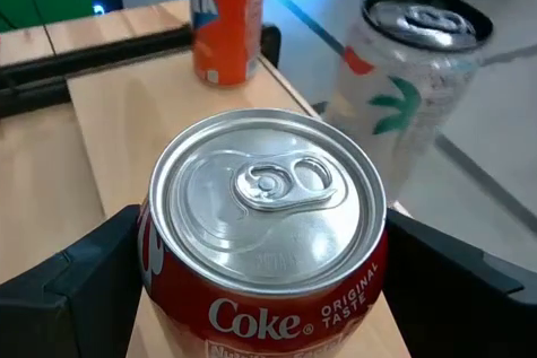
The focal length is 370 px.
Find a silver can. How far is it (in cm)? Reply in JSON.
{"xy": [421, 34], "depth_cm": 14.9}
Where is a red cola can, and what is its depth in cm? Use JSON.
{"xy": [262, 238], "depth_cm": 7.8}
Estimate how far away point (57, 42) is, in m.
0.498
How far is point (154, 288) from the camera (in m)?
0.082
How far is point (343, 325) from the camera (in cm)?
7.9
